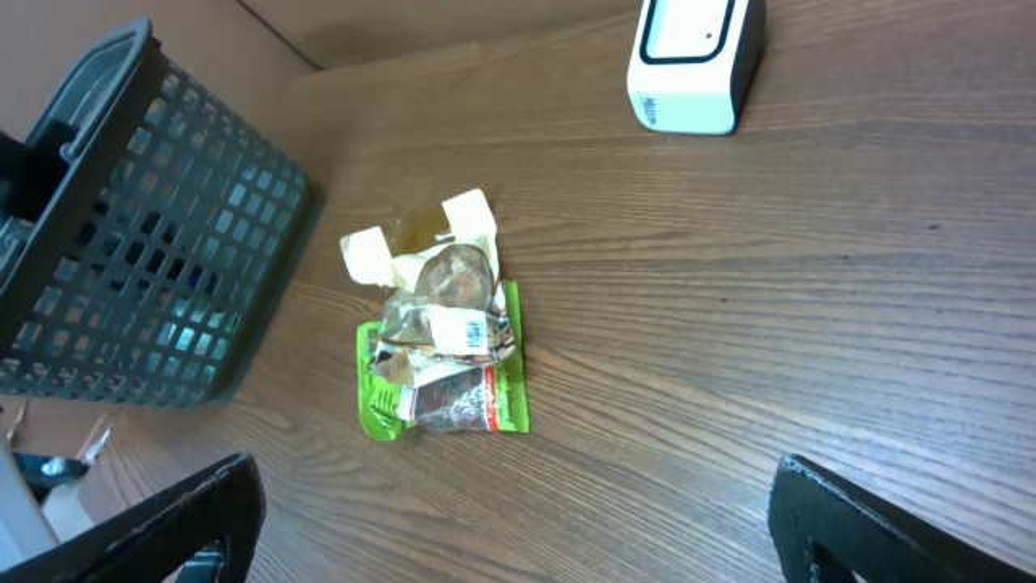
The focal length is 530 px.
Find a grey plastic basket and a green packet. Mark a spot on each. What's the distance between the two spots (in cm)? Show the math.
Grey plastic basket: at (149, 256), depth ~ 56.9 cm
Green packet: at (473, 402), depth ~ 43.8 cm
Offset in the image plane ~ 38.6 cm
Depth offset = 56.9 - 43.8 = 13.1 cm
Distance = sqrt(offset in the image plane**2 + depth offset**2) = sqrt(38.6**2 + 13.1**2) = 40.8 cm
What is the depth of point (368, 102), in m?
0.80
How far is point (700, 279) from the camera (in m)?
0.41
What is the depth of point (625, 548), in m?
0.36
